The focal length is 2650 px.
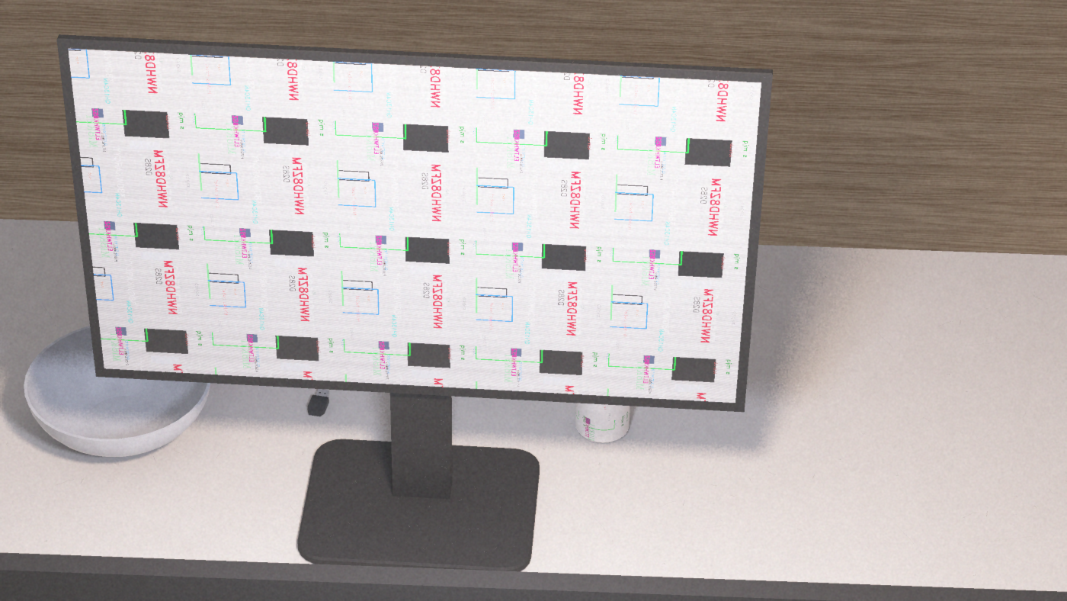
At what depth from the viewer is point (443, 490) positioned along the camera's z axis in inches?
99.56

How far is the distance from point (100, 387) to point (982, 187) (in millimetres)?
2011

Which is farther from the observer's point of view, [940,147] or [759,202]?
[940,147]

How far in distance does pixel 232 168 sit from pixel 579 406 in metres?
0.48

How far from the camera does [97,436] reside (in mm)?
2608

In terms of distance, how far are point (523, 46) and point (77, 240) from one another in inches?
71.94

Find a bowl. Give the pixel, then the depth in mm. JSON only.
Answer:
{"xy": [106, 402], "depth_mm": 2648}

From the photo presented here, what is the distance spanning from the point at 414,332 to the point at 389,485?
216 mm

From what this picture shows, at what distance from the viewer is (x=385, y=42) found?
4.59m

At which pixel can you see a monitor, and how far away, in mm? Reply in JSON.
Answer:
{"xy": [418, 252], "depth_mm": 2340}

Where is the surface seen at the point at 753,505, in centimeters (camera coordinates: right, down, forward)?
(21.1, 19.7, 255.0)

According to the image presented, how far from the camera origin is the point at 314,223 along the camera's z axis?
2328 mm

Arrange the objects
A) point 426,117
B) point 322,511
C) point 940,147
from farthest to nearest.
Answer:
point 940,147, point 322,511, point 426,117

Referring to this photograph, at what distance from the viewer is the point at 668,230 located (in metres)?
2.31

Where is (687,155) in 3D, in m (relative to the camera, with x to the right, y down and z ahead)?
(0.130, -0.123, 2.256)

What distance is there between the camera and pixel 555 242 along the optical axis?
2323mm

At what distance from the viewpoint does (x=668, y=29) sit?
182.50 inches

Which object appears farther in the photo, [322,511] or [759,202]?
[322,511]

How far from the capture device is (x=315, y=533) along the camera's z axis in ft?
8.19
